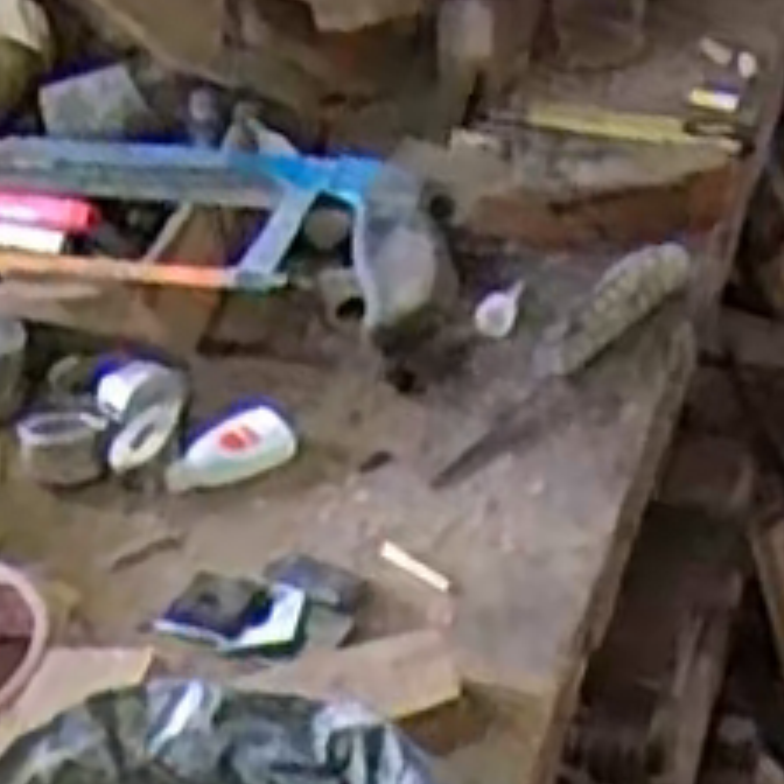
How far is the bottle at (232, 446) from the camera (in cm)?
93.8
